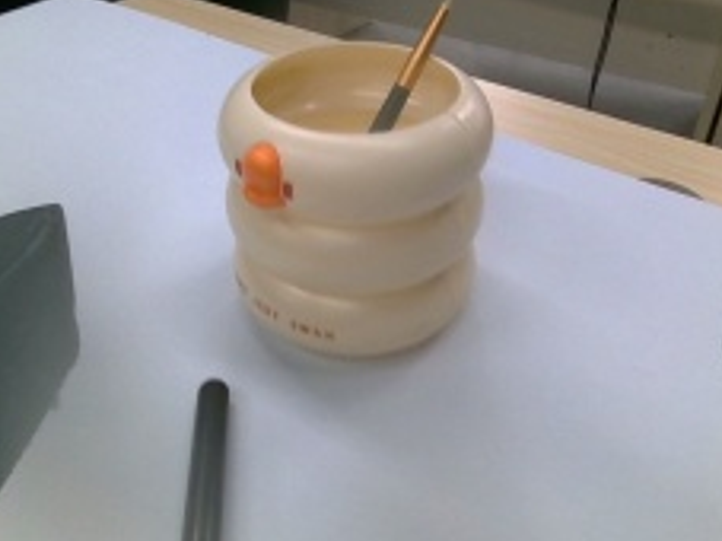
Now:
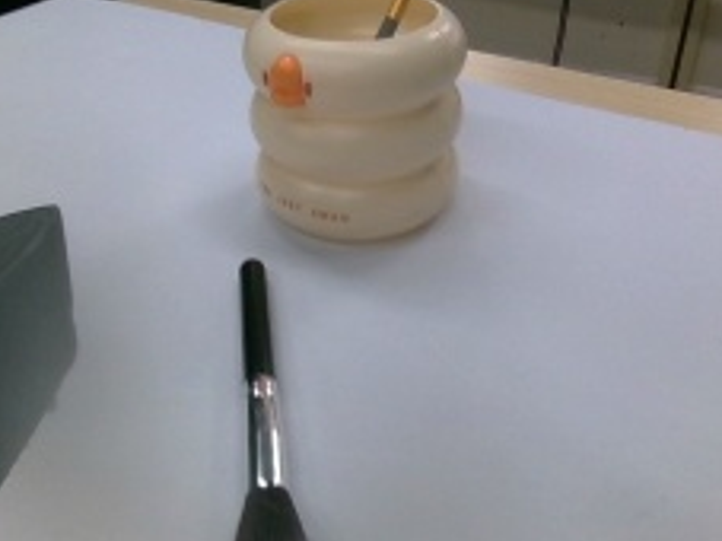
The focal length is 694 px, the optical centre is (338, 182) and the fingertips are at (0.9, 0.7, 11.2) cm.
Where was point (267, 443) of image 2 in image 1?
out of view
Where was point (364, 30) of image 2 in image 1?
[369, 93]
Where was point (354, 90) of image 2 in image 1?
[346, 194]
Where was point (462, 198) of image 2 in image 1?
[476, 301]
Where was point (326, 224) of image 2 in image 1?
[308, 338]
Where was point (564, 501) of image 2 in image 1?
out of view
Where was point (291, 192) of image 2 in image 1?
[269, 294]
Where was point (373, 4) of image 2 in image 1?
[383, 63]
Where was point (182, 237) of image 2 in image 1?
[146, 327]
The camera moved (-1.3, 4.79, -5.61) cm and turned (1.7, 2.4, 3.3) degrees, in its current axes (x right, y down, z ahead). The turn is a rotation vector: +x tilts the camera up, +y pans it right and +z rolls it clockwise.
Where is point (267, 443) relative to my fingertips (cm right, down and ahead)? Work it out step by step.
In image 1: out of view, so can't triangulate
Estimated depth ≈ 22.5 cm
Right of the camera = (x - centre x) · depth / focal length = (267 - 338) · 22.5 / 694 = -2.3 cm
Down from the camera = (y - centre y) · depth / focal length = (443 - 182) · 22.5 / 694 = 8.5 cm
Offset = (right, down, depth) - fingertips = (-2.3, 8.5, 22.5) - (0.9, 0.7, 11.2) = (-3.2, 7.8, 11.3) cm
Between the fingers? no
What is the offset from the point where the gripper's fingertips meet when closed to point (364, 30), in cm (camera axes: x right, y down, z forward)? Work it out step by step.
In image 1: (369, 93)
Lens distortion: small
Corrected for the turn = (369, 93) rotated by (-1.7, -2.4, -3.3) degrees = (335, 113)
Parallax in y = 113 - 30 = 83 px
Pixels from centre = 113 - 182 = -69 px
Depth = (focal length · move down - pixels from centre · move ahead) / parallax = (694 · 4.79 - (-69) · (-5.61)) / 83 = (3324.26 - 387.09) / 83 = 2937.17 / 83 = 35.4 cm
Right of the camera = (x - centre x) · depth / focal length = (364 - 338) · 35.4 / 694 = 1.3 cm
Down from the camera = (y - centre y) · depth / focal length = (30 - 182) · 35.4 / 694 = -7.8 cm
Offset = (right, down, depth) - fingertips = (1.3, -7.8, 35.4) - (0.9, 0.7, 11.2) = (0.4, -8.5, 24.2) cm
Between the fingers? no
